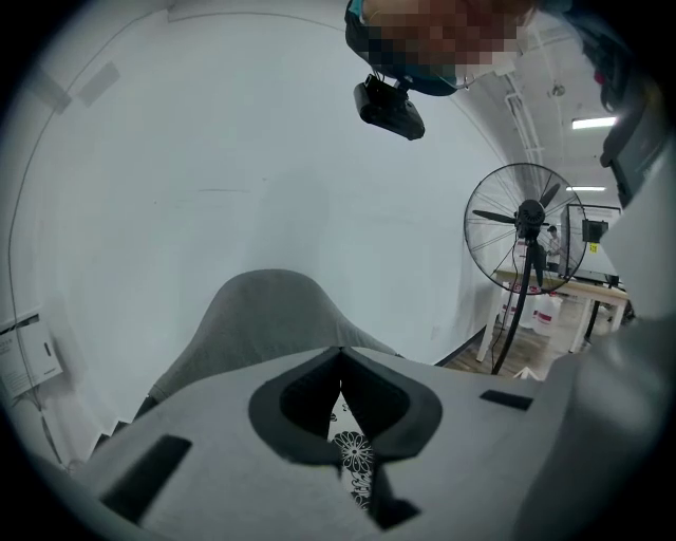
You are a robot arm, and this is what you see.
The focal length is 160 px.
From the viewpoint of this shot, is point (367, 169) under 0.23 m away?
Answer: no
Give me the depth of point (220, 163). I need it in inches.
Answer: 13.6
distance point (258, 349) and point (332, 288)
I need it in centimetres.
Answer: 28.9
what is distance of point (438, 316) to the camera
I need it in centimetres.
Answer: 83.0
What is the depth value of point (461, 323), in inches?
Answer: 38.9
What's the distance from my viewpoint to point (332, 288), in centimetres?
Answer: 53.2
